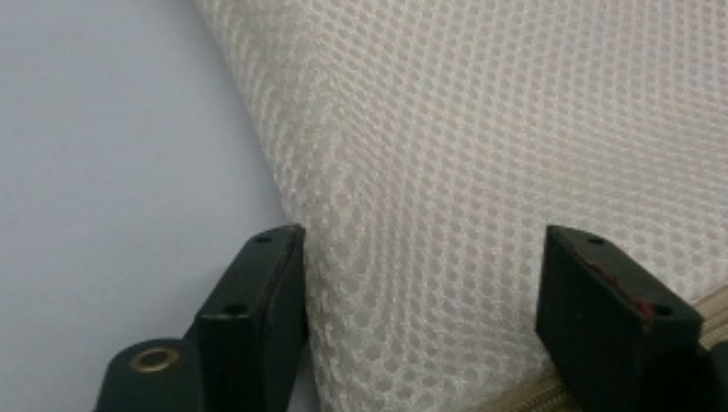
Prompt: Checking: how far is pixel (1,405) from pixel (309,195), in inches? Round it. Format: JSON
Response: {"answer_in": 3}

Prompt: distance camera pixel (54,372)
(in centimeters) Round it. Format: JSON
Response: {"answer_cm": 10}

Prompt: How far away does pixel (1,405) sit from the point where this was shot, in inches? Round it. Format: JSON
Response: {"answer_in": 4}

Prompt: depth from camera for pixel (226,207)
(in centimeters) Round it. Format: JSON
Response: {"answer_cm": 12}

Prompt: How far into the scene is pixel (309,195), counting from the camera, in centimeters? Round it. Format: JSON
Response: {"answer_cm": 10}

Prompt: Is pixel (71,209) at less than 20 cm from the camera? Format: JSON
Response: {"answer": true}

